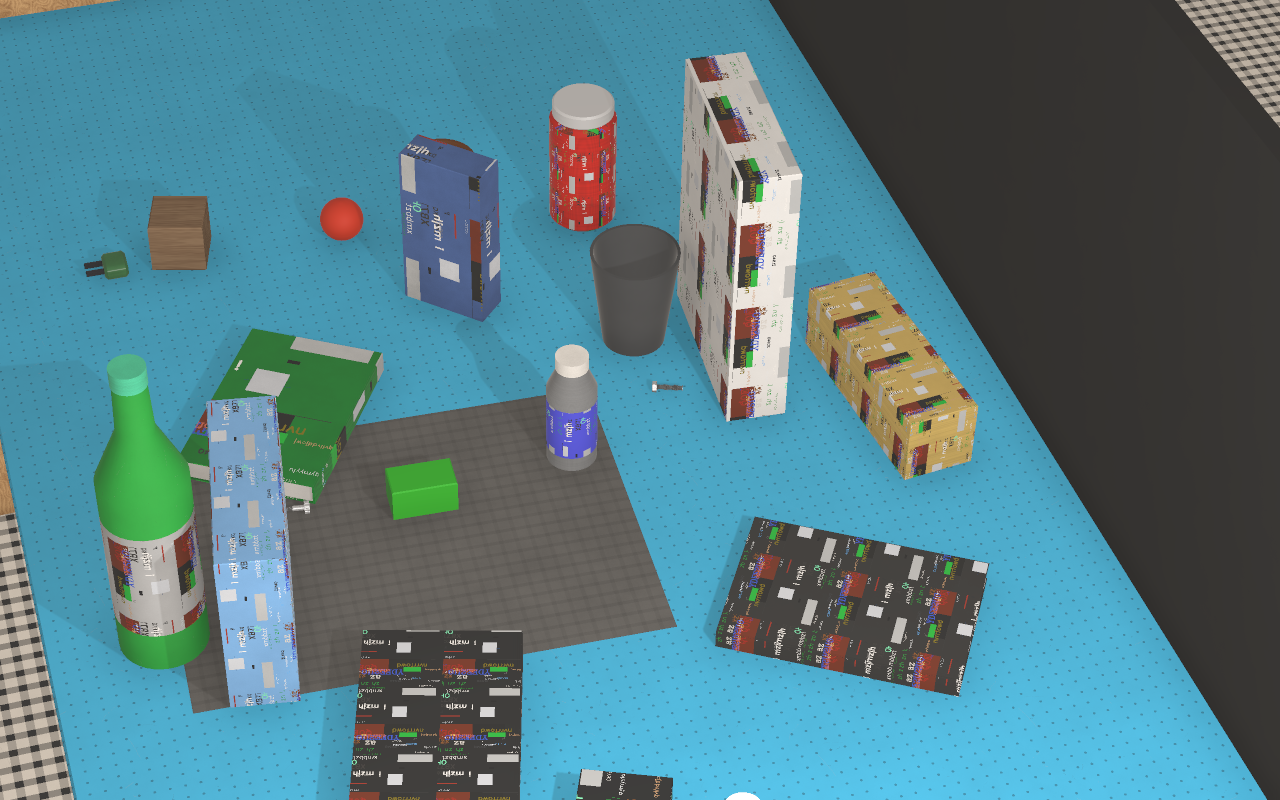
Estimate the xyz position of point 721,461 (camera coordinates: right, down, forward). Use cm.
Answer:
(7.4, 5.6, 246.8)

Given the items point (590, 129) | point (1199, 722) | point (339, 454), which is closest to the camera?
point (1199, 722)

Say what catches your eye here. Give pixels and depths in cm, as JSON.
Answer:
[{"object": "box", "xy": [737, 234], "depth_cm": 236.2}, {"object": "ball", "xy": [341, 219], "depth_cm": 266.8}]

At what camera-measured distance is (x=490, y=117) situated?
9.377ft

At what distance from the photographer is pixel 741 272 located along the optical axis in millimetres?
2392

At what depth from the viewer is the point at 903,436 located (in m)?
2.43

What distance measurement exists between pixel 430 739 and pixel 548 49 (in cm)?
102.0

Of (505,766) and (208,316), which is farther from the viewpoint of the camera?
(208,316)

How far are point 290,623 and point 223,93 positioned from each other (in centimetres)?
87.9

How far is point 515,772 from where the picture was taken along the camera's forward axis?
7.050 feet

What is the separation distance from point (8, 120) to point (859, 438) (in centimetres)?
98.2

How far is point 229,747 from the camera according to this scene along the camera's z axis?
2.20 meters

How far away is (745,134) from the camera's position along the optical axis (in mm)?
2376

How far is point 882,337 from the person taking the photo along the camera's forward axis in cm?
249.7

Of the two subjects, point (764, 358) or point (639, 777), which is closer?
point (639, 777)

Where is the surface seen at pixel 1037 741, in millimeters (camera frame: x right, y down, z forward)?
(325, 279, 2225)

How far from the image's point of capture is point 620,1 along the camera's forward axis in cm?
302.6

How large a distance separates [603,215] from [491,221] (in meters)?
0.19
